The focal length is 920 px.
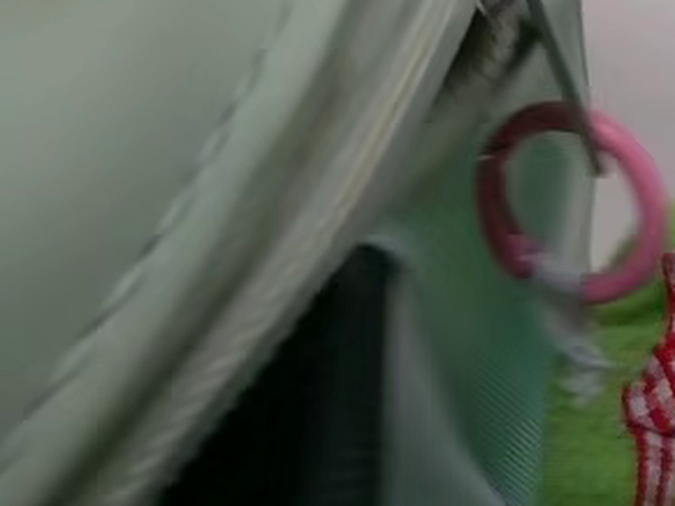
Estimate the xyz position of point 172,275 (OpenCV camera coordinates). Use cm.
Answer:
(-1.1, 0.1, 6.2)

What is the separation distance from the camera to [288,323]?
66 millimetres

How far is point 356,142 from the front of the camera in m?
0.068

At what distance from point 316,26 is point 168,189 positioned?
0.017m

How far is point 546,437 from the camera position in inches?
4.53

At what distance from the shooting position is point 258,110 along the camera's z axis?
0.210ft

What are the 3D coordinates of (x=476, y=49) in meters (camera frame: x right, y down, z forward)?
(0.012, -0.017, 0.077)

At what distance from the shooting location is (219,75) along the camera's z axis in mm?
67

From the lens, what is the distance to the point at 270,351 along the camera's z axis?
66 millimetres

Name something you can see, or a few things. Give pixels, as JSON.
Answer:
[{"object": "pink ring", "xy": [567, 203]}]

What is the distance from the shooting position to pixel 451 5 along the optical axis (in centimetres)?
7.2

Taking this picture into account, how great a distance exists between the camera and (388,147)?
0.068 m
